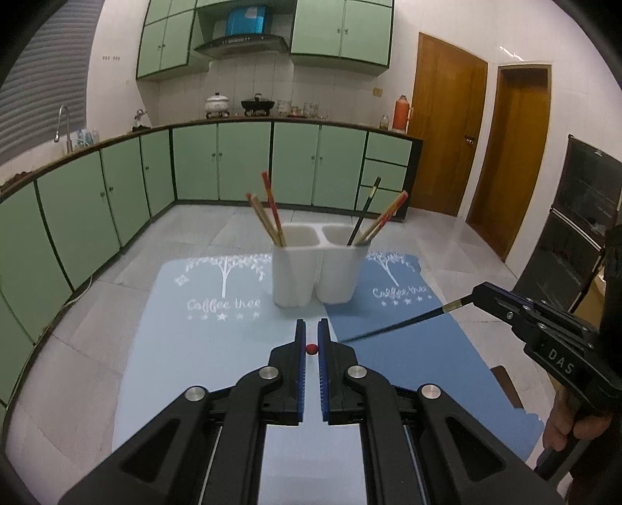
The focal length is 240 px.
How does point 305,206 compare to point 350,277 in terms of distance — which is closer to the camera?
point 350,277

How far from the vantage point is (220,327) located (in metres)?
0.344

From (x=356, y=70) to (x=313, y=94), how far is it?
0.490 metres

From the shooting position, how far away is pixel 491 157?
6.166ft

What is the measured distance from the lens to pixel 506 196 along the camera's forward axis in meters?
1.791

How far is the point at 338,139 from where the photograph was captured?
163.8 cm

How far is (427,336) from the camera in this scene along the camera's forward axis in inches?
14.37

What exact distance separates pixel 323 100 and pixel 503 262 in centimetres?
230.6

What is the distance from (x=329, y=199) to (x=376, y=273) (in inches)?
60.78

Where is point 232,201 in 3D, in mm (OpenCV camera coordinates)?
(-695, -552, 1982)

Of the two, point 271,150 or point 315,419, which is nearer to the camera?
point 315,419

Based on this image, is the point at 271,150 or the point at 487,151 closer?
the point at 271,150

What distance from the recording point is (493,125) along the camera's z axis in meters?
1.669

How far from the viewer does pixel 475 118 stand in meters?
1.777

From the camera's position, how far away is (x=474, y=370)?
0.993 feet

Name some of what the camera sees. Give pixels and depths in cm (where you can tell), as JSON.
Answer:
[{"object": "light blue mat", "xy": [202, 334], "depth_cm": 32.7}, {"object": "black chopstick", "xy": [399, 325]}, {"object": "white two-cup utensil holder", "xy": [313, 268], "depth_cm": 35.9}]

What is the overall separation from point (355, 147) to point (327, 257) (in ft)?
5.322

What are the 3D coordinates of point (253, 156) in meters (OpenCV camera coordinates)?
(-0.463, -0.865, 1.743)
